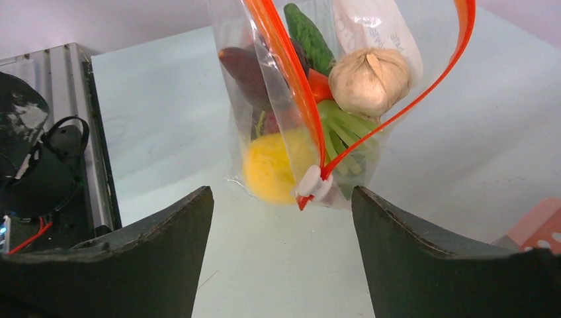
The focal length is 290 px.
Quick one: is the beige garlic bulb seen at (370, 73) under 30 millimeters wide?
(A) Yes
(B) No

B

